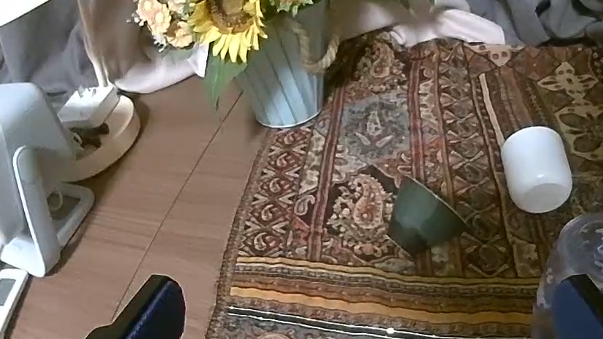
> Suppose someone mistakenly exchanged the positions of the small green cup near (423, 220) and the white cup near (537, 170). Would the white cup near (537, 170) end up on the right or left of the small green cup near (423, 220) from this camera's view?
left
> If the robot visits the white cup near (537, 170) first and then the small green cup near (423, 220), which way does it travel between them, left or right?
left
